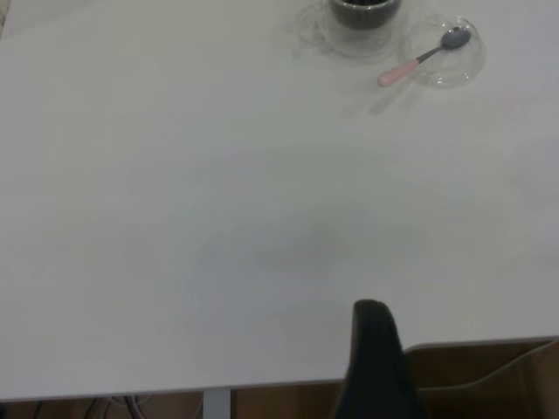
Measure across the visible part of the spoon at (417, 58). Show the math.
Actual size ~ 11.3 cm
Edges: (377, 80), (468, 31)
Size in pixels = sqrt((468 - 377)**2 + (80 - 31)**2) = 103 px
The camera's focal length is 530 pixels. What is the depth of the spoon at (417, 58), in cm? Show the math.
Distance = focal length * actual size / size in pixels = 530 * 11.3 / 103 = 58.1 cm
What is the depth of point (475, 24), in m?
0.594
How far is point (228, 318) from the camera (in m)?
0.478
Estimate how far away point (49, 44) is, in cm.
63.3
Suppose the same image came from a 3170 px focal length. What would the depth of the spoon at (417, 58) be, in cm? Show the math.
Distance = focal length * actual size / size in pixels = 3170 * 11.3 / 103 = 347.8 cm
